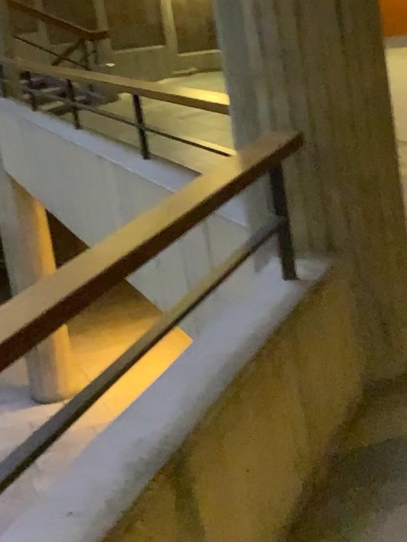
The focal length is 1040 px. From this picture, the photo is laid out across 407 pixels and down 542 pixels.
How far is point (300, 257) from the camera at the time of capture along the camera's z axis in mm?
3377

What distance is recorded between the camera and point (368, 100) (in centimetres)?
335

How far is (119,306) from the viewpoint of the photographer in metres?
2.34

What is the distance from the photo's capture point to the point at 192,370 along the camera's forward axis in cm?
265

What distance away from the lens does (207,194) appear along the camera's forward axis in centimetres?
255

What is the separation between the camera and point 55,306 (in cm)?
193

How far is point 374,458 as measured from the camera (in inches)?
122

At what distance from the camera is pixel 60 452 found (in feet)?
7.45

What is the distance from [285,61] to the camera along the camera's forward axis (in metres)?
3.26
